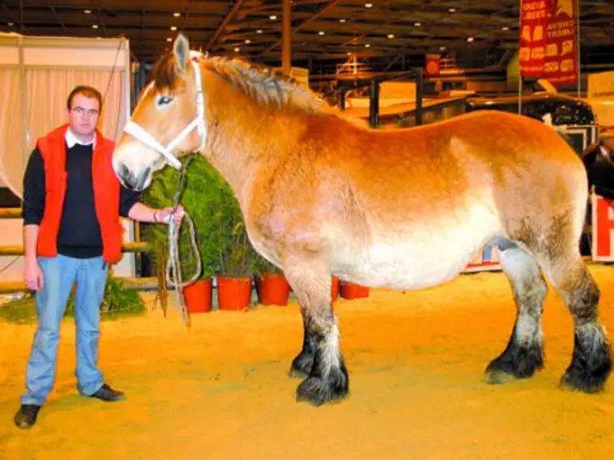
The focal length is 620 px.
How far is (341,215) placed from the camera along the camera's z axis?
360 cm

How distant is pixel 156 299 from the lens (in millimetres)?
6566

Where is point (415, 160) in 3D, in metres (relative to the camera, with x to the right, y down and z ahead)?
(0.66, -0.42, 3.74)

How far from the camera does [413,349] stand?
4.98m

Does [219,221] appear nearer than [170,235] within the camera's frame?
No

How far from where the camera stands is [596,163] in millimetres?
5191

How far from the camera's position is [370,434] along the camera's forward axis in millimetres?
3348

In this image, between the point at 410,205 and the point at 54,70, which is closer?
the point at 410,205

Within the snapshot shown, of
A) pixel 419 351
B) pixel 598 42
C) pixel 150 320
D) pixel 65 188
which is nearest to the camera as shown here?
pixel 65 188

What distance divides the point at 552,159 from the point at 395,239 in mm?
1087

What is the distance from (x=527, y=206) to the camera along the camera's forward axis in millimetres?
3689

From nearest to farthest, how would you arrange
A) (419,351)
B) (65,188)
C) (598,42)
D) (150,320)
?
(65,188)
(419,351)
(150,320)
(598,42)

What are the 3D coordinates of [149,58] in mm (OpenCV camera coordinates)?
(-6595, -7179, 25719)

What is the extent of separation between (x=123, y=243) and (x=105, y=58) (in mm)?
2098

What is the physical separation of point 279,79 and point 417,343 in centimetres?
254

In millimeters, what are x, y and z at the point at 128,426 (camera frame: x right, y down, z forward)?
(-1014, 1117, 3500)

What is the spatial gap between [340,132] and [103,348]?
2829mm

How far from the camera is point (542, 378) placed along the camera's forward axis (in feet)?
13.8

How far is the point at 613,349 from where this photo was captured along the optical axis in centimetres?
399

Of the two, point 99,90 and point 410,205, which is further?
point 99,90

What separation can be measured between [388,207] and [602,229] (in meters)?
6.52

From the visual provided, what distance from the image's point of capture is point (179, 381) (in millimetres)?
4281

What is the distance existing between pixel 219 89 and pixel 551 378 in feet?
9.56
